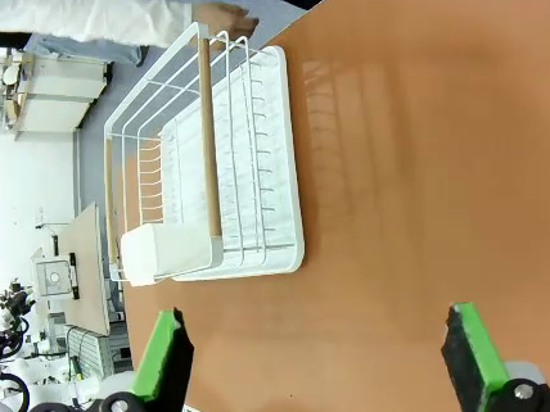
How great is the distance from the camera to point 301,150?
60.4 centimetres

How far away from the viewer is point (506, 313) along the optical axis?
366mm

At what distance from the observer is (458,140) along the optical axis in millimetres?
413

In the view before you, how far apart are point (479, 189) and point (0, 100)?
4.821 meters

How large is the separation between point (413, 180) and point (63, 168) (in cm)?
497.4

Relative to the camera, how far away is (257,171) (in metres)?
0.616

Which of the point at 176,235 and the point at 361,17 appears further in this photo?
the point at 176,235

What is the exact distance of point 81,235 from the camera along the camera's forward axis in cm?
222.1

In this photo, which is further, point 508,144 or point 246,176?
point 246,176

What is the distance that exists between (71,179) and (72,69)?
1.375 m

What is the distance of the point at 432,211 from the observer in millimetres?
437

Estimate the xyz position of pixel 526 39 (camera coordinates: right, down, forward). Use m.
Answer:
(0.219, -0.150, 0.350)

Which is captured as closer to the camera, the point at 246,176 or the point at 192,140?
the point at 246,176

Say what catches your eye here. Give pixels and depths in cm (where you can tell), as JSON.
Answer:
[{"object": "basket", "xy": [203, 166]}, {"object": "table", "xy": [454, 148], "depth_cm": 41.7}]

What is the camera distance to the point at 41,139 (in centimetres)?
456.9

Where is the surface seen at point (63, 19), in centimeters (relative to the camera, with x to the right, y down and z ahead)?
(-34.8, -29.7, 65.8)

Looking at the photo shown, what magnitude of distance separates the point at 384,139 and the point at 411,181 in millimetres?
60

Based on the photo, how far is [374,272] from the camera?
0.498 m
